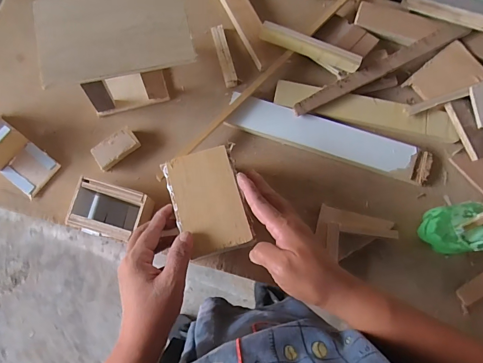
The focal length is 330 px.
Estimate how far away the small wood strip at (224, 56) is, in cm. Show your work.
Edge pixels: (215, 26), (233, 87)
Real span ≈ 9.3 cm
Apparent span = √((233 − 215)² + (87 − 26)²) = 64 px
Depth = focal length × real span / apparent span = 330 × 9.3 / 64 = 48.0 cm
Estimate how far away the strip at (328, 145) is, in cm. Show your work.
Edge pixels: (237, 110), (430, 170)
Real span ≈ 27.5 cm
Apparent span = √((430 − 237)² + (170 − 110)²) = 202 px
Depth = focal length × real span / apparent span = 330 × 27.5 / 202 = 44.9 cm
